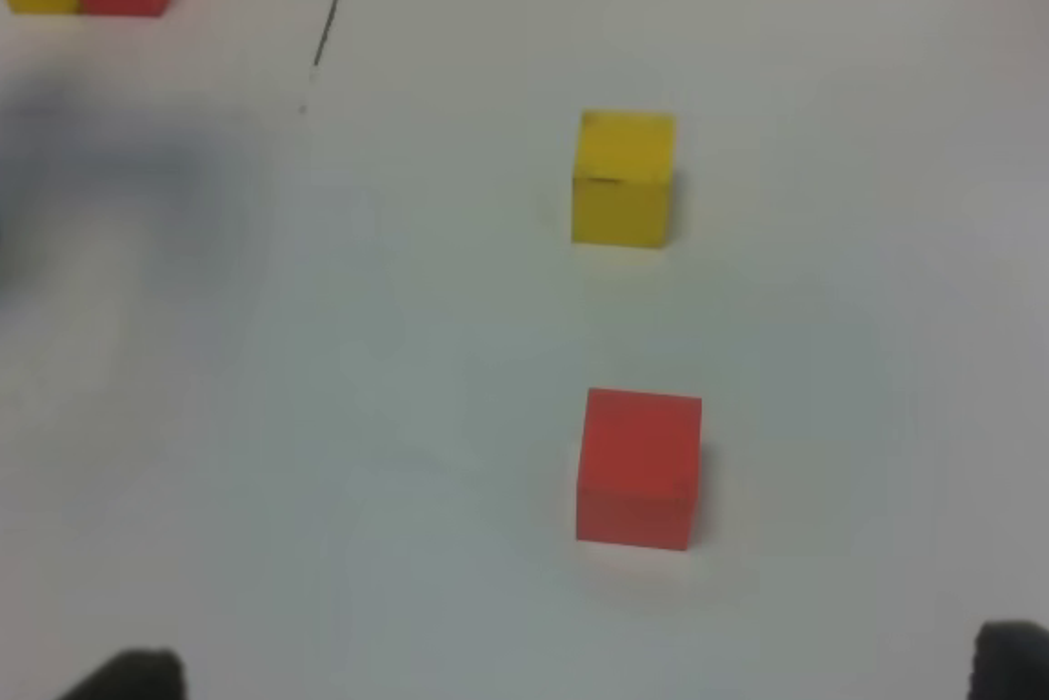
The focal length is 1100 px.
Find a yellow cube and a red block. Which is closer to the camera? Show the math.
Yellow cube: pixel (622, 182), depth ~ 45.1 cm
Red block: pixel (642, 437), depth ~ 37.7 cm
Comparison: 37.7 < 45.1
Closer to the camera: red block
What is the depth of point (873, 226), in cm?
48.8
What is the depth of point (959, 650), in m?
0.37
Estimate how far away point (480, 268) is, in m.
0.48
